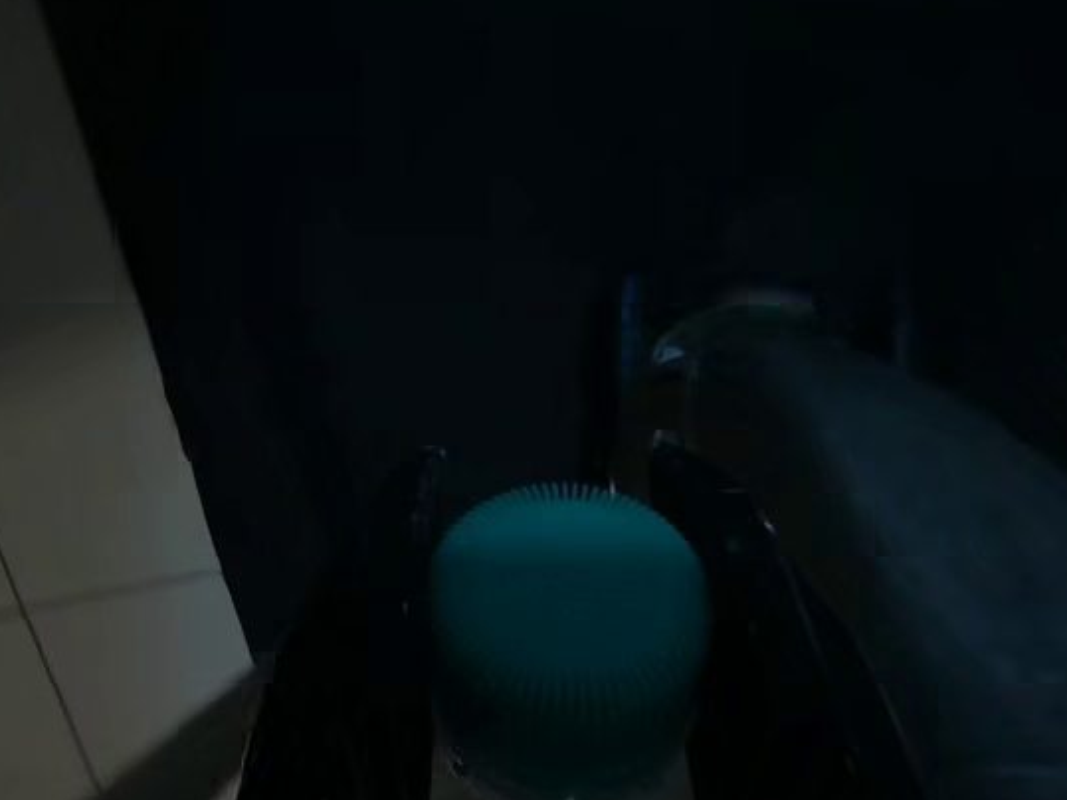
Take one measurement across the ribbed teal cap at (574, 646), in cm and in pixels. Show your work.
Physical size ≈ 2.5 cm
Endpoints: (434, 646), (705, 646)
Size in the image = 705 − 434 = 271 px
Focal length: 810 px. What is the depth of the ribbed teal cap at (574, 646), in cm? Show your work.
Distance from the camera = focal length × physical size / size in the image = 810 × 2.5 / 271 = 7.5 cm
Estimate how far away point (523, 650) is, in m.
0.073
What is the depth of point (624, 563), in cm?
7.7
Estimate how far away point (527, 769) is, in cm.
7.5
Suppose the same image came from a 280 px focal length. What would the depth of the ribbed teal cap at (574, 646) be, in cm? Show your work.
Distance from the camera = focal length × physical size / size in the image = 280 × 2.5 / 271 = 2.6 cm
